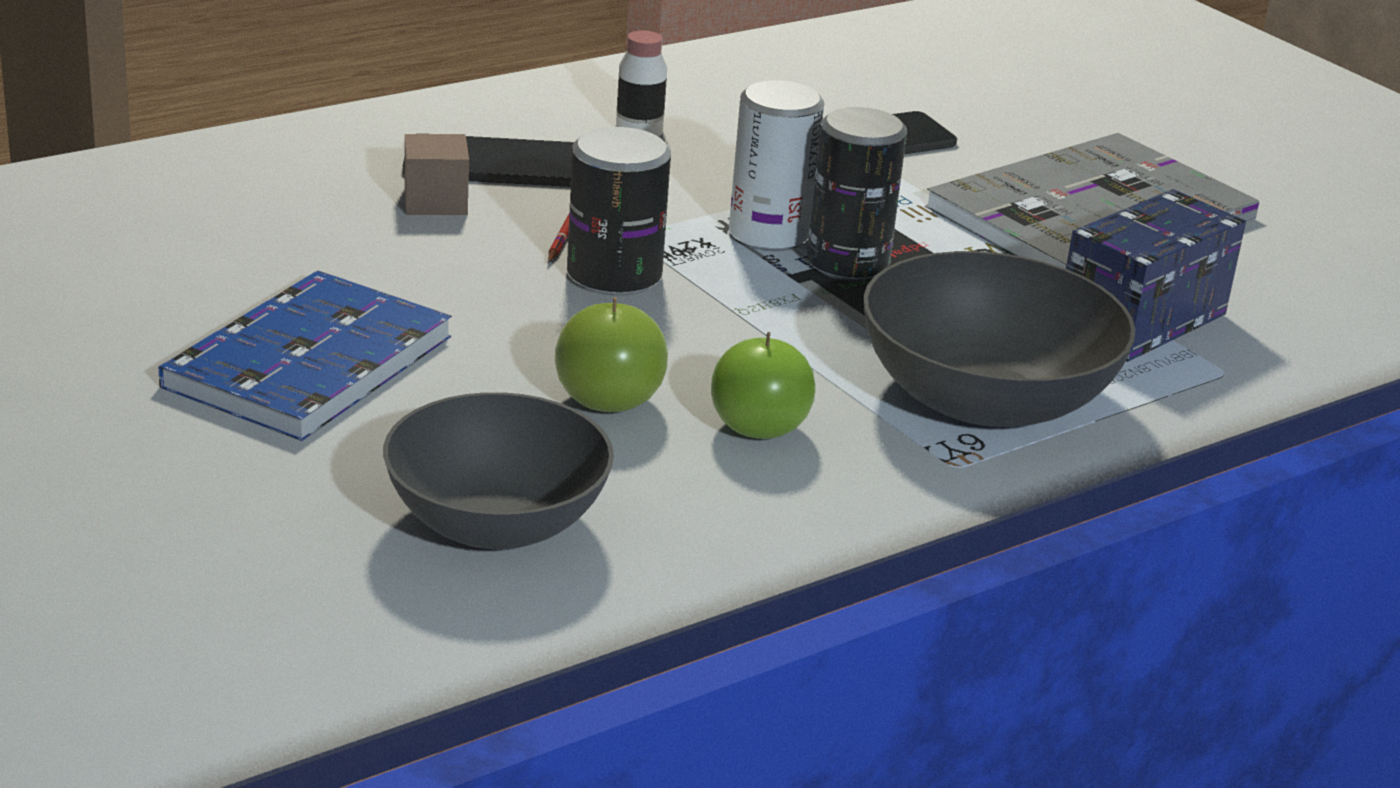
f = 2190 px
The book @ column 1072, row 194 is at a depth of 1.84m.
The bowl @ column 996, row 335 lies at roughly 1.62m from the camera.
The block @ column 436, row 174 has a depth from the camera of 1.74m.
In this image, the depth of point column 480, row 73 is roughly 4.30m.
